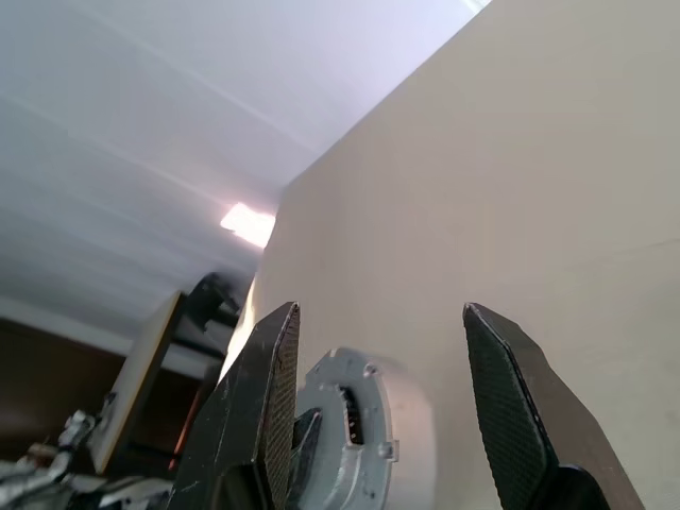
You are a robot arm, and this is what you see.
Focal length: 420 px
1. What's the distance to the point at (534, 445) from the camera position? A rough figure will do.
65mm
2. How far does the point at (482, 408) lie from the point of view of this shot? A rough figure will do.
90mm
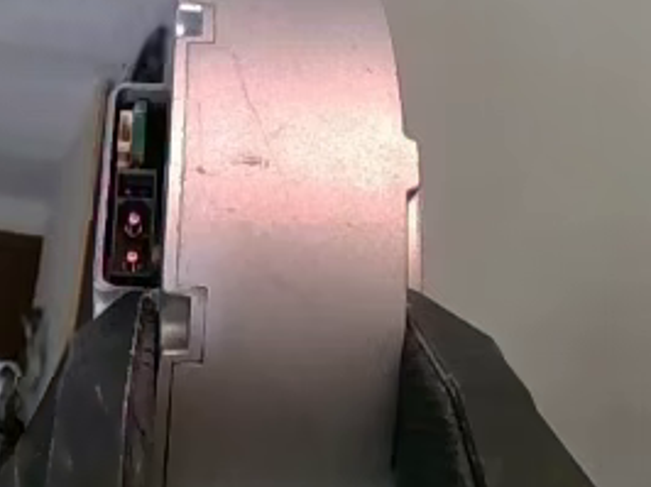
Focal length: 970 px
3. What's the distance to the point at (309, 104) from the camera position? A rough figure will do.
100mm
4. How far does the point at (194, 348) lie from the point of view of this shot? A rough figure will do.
90mm
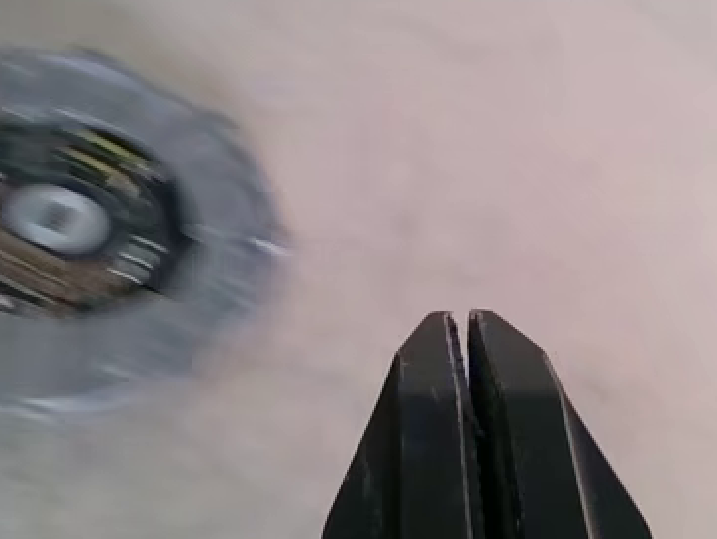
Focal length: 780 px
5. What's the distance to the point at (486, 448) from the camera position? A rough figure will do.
77mm
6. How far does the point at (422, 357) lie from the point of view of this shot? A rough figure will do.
87mm
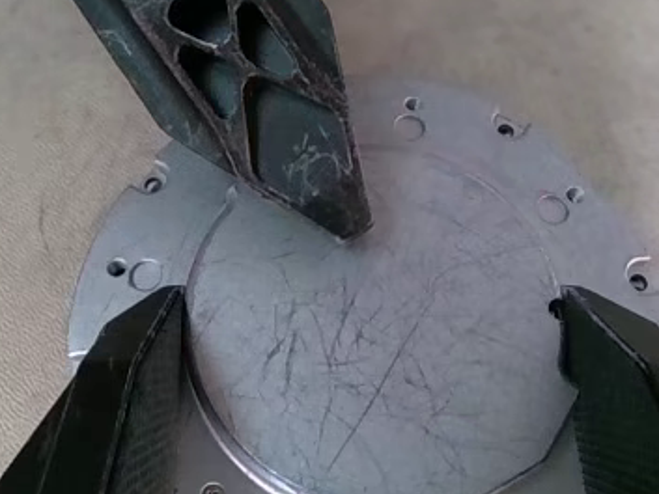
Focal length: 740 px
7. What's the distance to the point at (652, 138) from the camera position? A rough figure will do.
152mm
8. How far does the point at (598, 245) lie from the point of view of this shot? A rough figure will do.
112mm
